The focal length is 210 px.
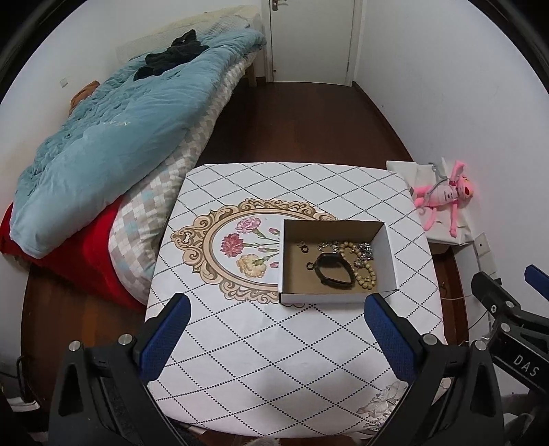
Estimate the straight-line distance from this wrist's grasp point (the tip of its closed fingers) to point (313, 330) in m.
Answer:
0.220

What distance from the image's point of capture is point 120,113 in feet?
1.277

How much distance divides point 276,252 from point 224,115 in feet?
4.938

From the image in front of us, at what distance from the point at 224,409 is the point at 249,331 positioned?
14.4 centimetres

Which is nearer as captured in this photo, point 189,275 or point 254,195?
point 189,275

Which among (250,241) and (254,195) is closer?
(250,241)

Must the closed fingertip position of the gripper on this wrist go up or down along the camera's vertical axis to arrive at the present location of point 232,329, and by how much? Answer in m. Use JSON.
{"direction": "down", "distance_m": 0.120}

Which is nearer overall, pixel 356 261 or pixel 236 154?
pixel 356 261

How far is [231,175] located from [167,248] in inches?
8.78

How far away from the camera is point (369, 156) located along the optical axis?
117.3 cm

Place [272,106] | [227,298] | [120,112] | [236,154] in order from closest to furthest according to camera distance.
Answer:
[227,298] < [120,112] < [236,154] < [272,106]

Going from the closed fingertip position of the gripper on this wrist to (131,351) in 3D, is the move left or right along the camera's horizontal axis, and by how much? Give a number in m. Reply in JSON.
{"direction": "left", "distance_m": 0.056}

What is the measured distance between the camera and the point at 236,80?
94.7cm

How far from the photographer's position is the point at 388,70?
1.048 metres

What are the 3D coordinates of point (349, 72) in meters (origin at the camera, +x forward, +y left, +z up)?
(1.638, -0.767, 1.692)

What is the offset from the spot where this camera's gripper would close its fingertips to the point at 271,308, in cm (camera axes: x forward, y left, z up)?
(19.5, 0.7, -8.8)

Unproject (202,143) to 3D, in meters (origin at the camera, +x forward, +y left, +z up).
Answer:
(0.608, 0.239, 0.289)

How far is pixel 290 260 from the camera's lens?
366 mm

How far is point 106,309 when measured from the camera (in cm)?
70.3

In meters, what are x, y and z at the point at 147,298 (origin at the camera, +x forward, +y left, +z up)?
(0.403, 0.298, -0.151)

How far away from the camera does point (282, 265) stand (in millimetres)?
289

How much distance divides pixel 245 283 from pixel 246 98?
6.000 feet

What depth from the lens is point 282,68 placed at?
5.510 feet

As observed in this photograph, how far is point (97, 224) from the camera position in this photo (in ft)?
1.118

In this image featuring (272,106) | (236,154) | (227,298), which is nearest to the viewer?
(227,298)

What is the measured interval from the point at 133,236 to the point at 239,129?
1.199 m

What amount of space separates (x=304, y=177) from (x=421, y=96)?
105.0 cm
